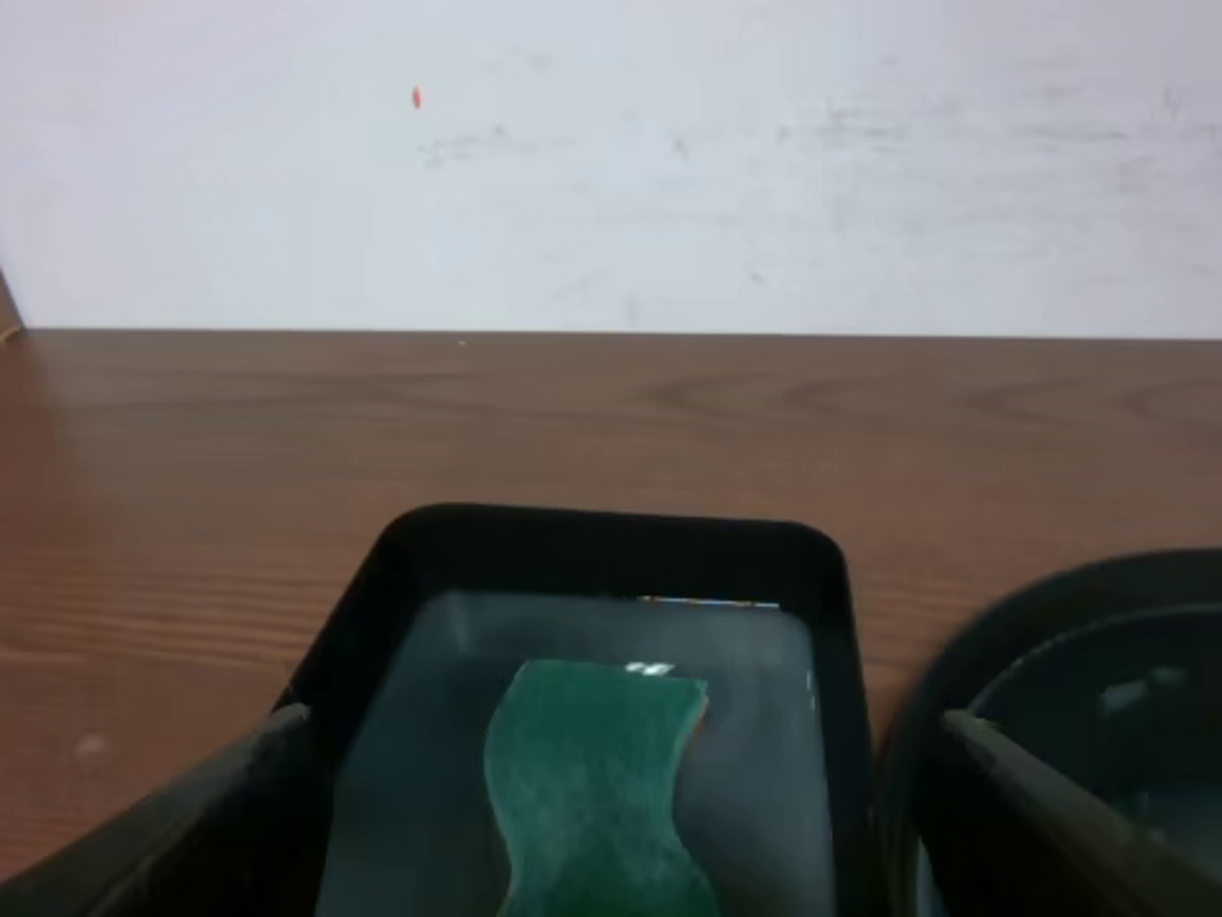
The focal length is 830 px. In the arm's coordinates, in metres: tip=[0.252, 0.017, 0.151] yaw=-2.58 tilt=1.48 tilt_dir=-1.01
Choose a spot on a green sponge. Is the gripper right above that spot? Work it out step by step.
Green sponge: pixel (596, 762)
Going straight down, the gripper lands: below the image
Error right in the image ≈ -0.009 m
Error up in the image ≈ 0.105 m
Image right, in the arm's axes = (cos(yaw), sin(yaw)) = (cos(-2.58), sin(-2.58)) = (-0.846, -0.533)
Image up, in the arm's axes = (-sin(yaw), cos(yaw)) = (0.533, -0.846)
Move = error right × image right + error up × image up = -0.009 × (-0.846, -0.533) + 0.105 × (0.533, -0.846) = (0.064, -0.084) m
New position = tip + move = (0.252, 0.017) + (0.064, -0.084) = (0.316, -0.067) m
Distance to move = √(0.064² + (-0.084)²) = 0.106 m
Lined up (within 0.02 m)? 0.106 ≥ 0.02, so no
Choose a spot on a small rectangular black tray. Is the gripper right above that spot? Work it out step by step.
Small rectangular black tray: pixel (378, 587)
Going straight down, the gripper lands: below the image
Error right in the image ≈ -0.099 m
Error up in the image ≈ 0.191 m
Image right, in the arm's axes = (cos(yaw), sin(yaw)) = (cos(-2.58), sin(-2.58)) = (-0.846, -0.533)
Image up, in the arm's axes = (-sin(yaw), cos(yaw)) = (0.533, -0.846)
Move = error right × image right + error up × image up = -0.099 × (-0.846, -0.533) + 0.191 × (0.533, -0.846) = (0.186, -0.109) m
New position = tip + move = (0.252, 0.017) + (0.186, -0.109) = (0.438, -0.092) m
Distance to move = √(0.186² + (-0.109)²) = 0.216 m
Lined up (within 0.02 m)? 0.216 ≥ 0.02, so no
